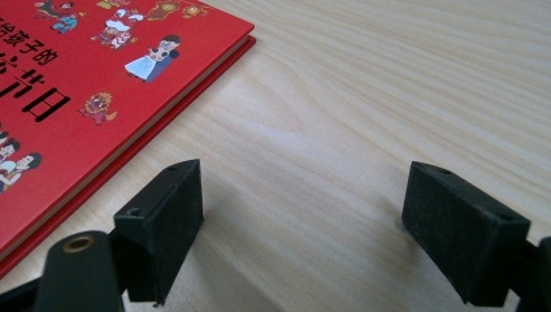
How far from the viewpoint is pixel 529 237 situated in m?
0.097

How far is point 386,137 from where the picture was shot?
11.9 centimetres

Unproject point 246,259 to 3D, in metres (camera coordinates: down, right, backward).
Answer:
(0.034, -0.009, -0.094)

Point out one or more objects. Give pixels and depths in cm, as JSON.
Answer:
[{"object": "red book", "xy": [78, 98], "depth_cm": 11.4}]

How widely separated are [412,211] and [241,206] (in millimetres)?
57

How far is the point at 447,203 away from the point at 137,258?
75 mm

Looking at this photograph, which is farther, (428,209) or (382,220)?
(382,220)

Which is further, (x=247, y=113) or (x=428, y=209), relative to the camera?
(x=247, y=113)

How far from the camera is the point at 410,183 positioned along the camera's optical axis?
86 millimetres

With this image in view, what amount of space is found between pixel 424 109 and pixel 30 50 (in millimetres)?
182

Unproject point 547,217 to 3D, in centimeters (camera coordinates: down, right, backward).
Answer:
(2.2, 9.9, -10.1)

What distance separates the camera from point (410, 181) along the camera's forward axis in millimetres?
86

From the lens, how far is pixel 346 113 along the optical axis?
0.125m

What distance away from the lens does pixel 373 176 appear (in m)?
0.110

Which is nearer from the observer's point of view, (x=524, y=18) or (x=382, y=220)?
(x=382, y=220)

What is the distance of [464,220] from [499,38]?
0.458 ft

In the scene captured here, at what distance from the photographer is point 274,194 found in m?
0.106

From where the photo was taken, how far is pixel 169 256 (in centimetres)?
6.8
